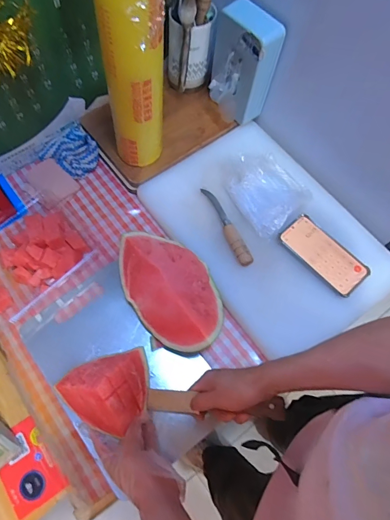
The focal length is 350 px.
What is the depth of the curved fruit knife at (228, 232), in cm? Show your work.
Opposite edges: (205, 188), (248, 266)
Real size across the line of sight ~ 16.6 cm
Size in the image = sqrt((248 - 205)**2 + (266 - 188)**2) = 89 px
Distance = focal length * real size / size in the image = 350 * 16.6 / 89 = 65.3 cm
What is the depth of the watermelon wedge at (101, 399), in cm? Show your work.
Opposite edges: (55, 386), (148, 386)
Real size across the line of sight ~ 14.1 cm
Size in the image = 148 - 55 = 93 px
Distance = focal length * real size / size in the image = 350 * 14.1 / 93 = 53.1 cm
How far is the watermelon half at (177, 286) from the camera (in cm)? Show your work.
Opposite edges: (127, 233), (203, 351)
Real size across the line of sight ~ 23.9 cm
Size in the image = sqrt((203 - 127)**2 + (351 - 233)**2) = 140 px
Distance = focal length * real size / size in the image = 350 * 23.9 / 140 = 59.8 cm
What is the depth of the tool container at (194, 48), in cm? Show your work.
Opposite edges: (175, 10), (173, 87)
Real size across the line of sight ~ 16.1 cm
Size in the image = sqrt((175 - 173)**2 + (87 - 10)**2) = 77 px
Distance = focal length * real size / size in the image = 350 * 16.1 / 77 = 73.2 cm
